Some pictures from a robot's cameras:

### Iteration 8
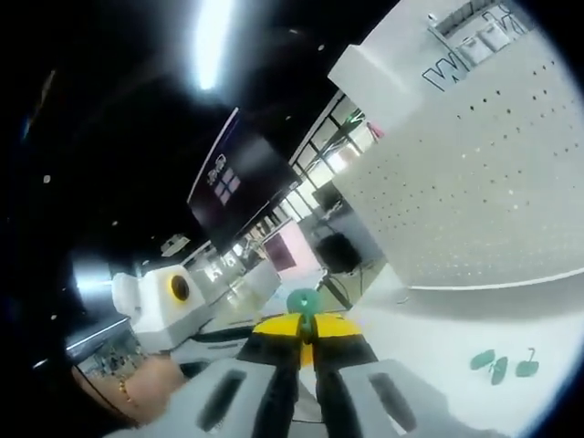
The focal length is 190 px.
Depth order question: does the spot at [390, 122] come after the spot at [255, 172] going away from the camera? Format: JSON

{"result": true}

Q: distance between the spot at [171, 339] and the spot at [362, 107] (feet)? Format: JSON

{"result_ft": 10.2}

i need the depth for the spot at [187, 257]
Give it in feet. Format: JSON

{"result_ft": 17.7}

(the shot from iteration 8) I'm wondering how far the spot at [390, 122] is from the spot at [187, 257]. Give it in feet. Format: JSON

{"result_ft": 21.1}


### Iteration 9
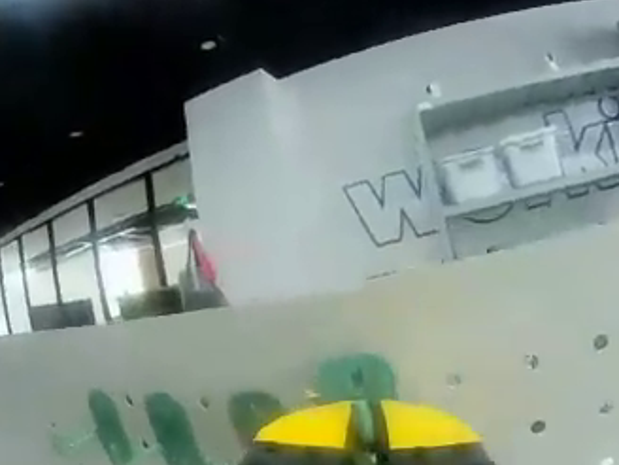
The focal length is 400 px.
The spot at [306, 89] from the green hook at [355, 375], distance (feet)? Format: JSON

{"result_ft": 9.7}

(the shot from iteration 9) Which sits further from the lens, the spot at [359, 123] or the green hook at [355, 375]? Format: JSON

{"result": "spot at [359, 123]"}

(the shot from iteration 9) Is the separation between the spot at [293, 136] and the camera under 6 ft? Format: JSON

{"result": false}

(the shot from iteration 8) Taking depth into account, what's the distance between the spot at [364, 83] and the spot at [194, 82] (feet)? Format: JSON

{"result_ft": 7.3}

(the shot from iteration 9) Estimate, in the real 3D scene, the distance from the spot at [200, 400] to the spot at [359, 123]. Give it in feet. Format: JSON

{"result_ft": 8.9}

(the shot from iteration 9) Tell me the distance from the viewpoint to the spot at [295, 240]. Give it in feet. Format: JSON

{"result_ft": 8.8}

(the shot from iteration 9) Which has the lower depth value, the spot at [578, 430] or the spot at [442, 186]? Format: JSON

{"result": "spot at [578, 430]"}

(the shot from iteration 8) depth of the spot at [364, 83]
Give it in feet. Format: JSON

{"result_ft": 7.0}

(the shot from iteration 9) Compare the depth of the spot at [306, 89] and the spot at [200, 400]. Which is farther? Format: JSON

{"result": "spot at [306, 89]"}

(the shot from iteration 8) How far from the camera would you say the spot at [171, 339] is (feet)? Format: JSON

{"result_ft": 0.3}

